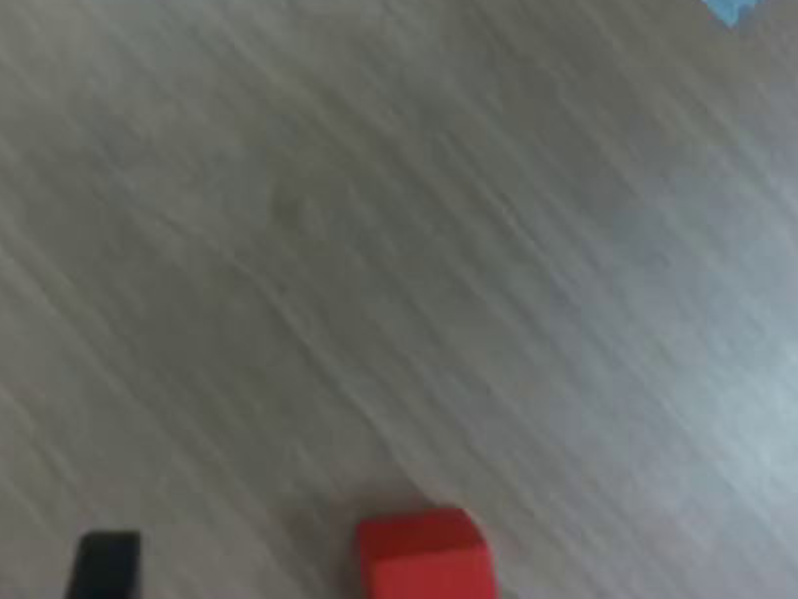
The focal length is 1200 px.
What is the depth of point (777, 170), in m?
0.28
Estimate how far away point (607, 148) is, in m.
0.28
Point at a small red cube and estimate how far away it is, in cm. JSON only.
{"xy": [424, 560], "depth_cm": 25.7}
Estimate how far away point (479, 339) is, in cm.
28.1
